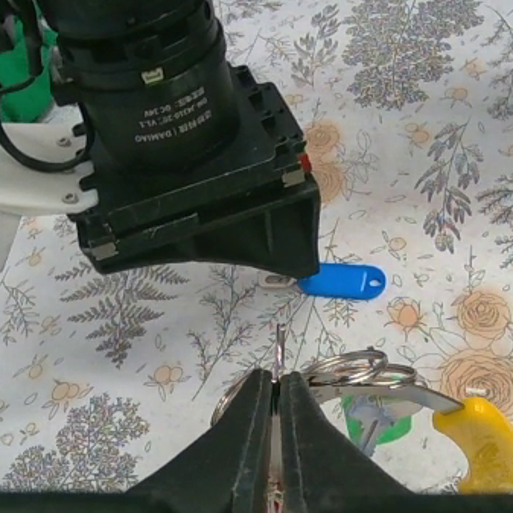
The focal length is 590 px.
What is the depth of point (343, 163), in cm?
38.1
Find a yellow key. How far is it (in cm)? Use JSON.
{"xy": [489, 440], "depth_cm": 15.9}
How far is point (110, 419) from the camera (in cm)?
31.1
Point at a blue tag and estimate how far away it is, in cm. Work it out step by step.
Pixel: (337, 280)
Edge pixels: (299, 281), (385, 281)
Size in the image = 385 - 299 = 86 px
True size: about 4.7 cm
Depth = focal length * true size / size in the image = 590 * 4.7 / 86 = 32.2 cm
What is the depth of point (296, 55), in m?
0.457
